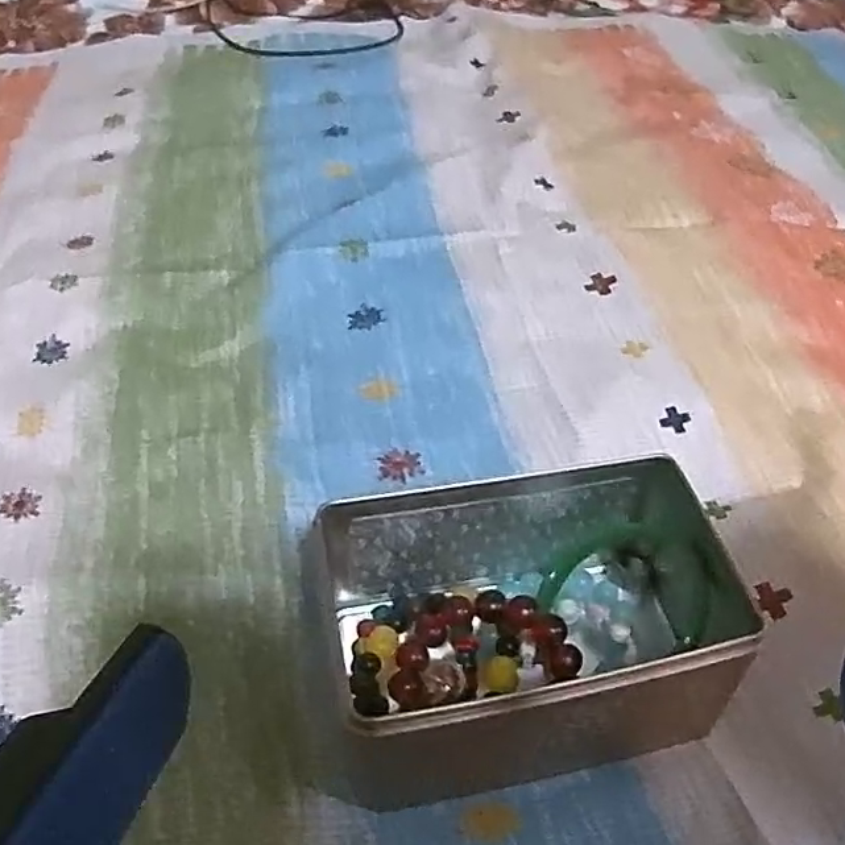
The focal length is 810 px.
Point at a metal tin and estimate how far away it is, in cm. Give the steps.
Pixel: (481, 530)
Opposite edges: (502, 479), (551, 776)
Apparent size = √((551 − 502)² + (776 − 479)²) = 301 px
Physical size ≈ 11.2 cm
Depth = focal length × physical size / apparent size = 810 × 11.2 / 301 = 30.1 cm
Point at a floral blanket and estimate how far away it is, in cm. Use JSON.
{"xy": [803, 220], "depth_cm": 58.5}
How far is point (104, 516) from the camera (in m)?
0.338
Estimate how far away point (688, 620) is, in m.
0.305
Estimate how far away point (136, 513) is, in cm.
34.1
